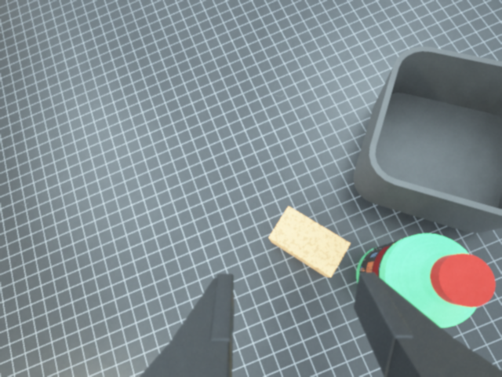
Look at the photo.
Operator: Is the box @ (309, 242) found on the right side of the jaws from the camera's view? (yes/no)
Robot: Yes
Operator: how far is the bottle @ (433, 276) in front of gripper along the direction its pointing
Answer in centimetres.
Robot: The bottle @ (433, 276) is 5.8 cm ahead.
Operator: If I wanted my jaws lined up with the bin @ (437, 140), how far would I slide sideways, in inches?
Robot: 7.8 in right to line up with the bin @ (437, 140).
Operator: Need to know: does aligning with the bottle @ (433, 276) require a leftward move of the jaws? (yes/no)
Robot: No
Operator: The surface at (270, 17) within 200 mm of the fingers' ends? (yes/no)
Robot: No
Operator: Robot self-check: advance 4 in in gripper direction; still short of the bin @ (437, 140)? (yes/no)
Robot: Yes
